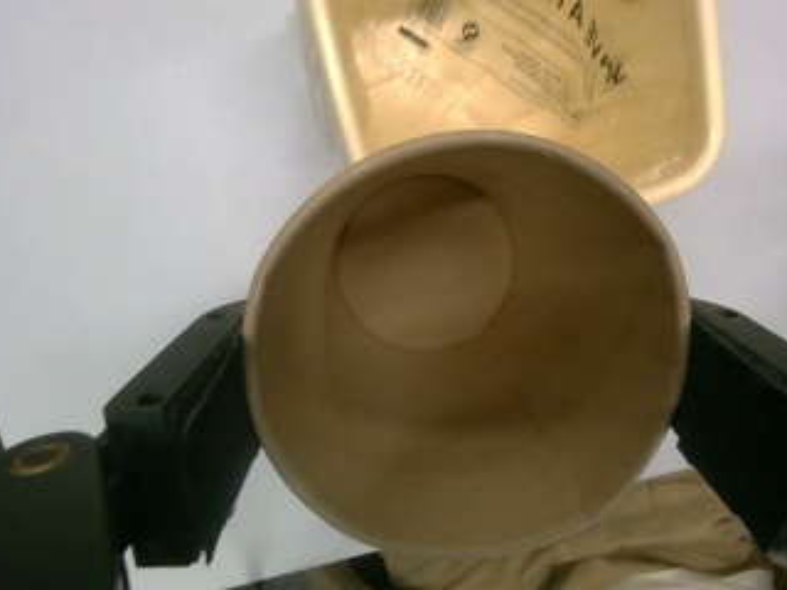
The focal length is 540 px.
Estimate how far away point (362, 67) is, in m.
0.326
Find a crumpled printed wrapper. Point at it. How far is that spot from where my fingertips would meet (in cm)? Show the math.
Where the fingertips would meet: pixel (458, 330), depth ≈ 11.4 cm
Crumpled printed wrapper: pixel (532, 62), depth ≈ 32.6 cm
Ahead = object depth - fingertip depth = 32.6 - 11.4 = 21.2 cm
Right of the fingertips ≈ 6.3 cm
Down from the fingertips ≈ -15.0 cm
Total distance = sqrt(ahead^2 + right^2 + down^2) = sqrt(21.2^2 + 6.3^2 + (-15.0)^2) = 26.7 cm
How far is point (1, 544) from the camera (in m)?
0.049
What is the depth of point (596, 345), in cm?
10.9
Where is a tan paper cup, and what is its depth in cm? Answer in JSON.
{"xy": [463, 342], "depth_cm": 16.7}
